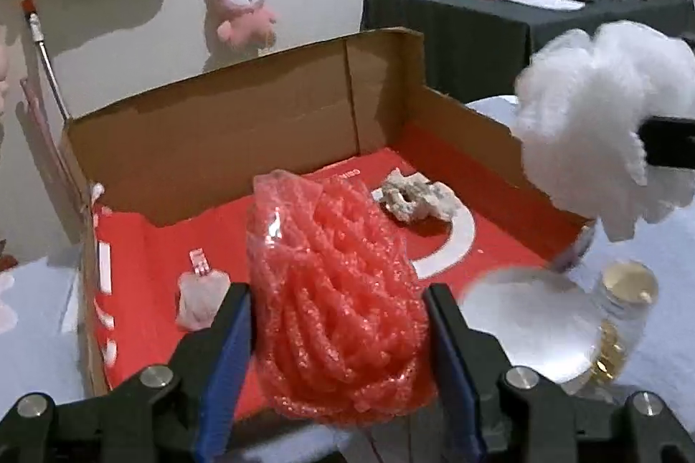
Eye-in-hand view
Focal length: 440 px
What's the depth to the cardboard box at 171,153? 15.6 in
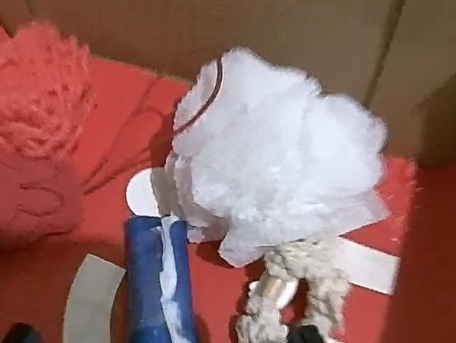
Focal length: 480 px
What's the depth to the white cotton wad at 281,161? 6.7 in
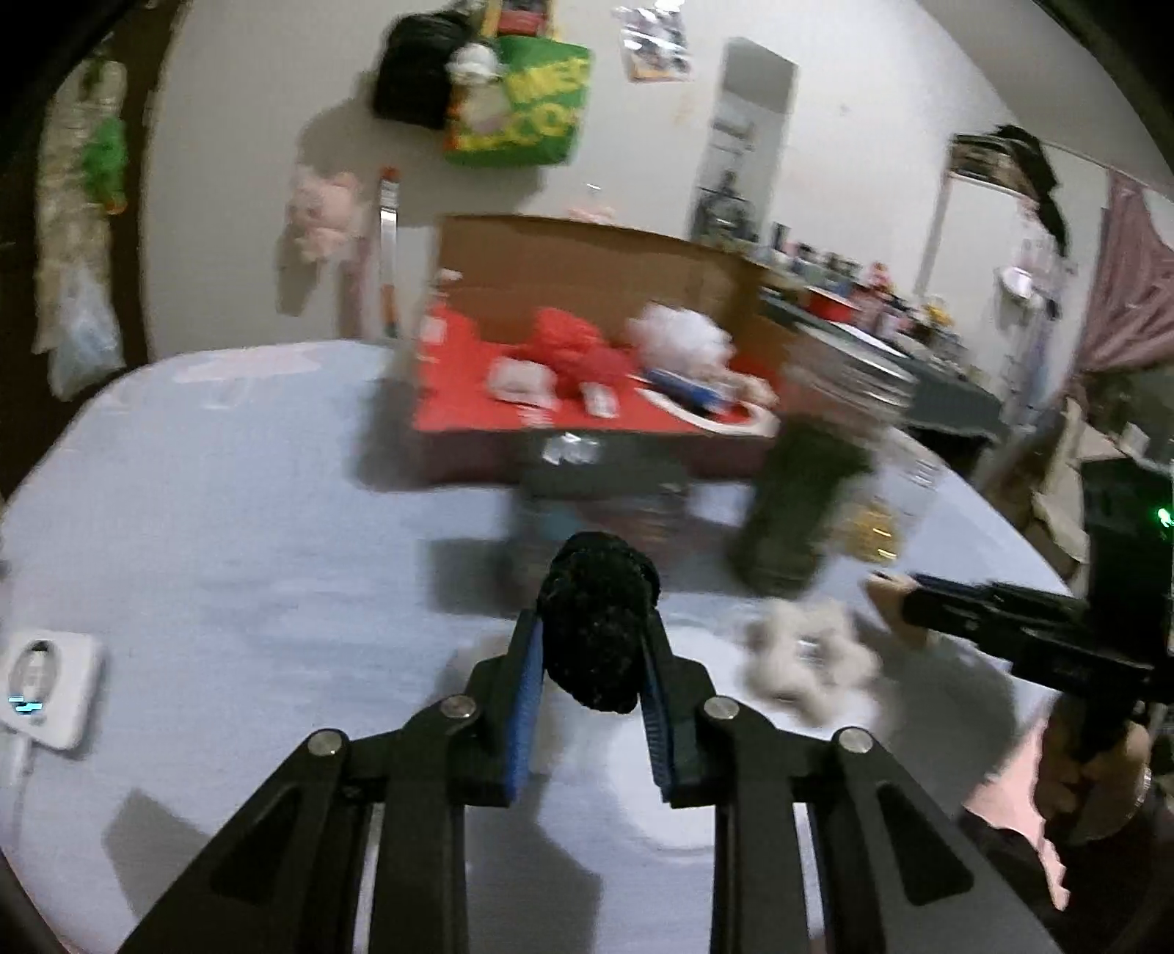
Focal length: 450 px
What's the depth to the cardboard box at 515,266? 15.8 in
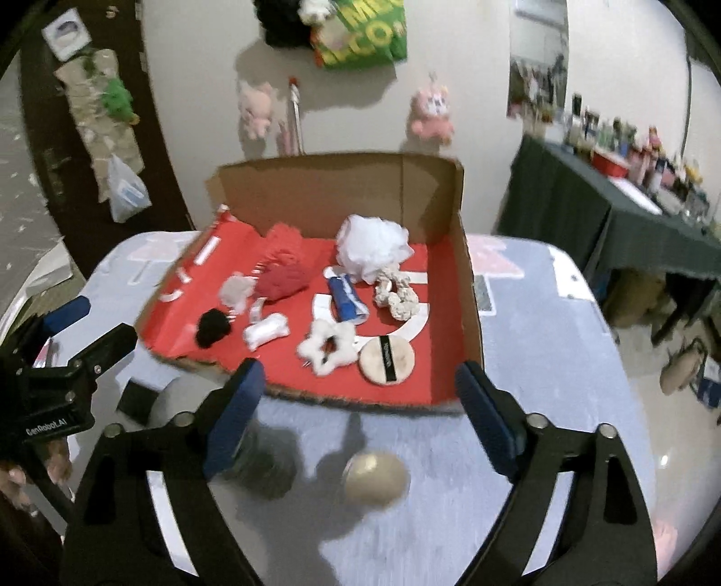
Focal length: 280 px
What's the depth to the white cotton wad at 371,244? 12.7 in
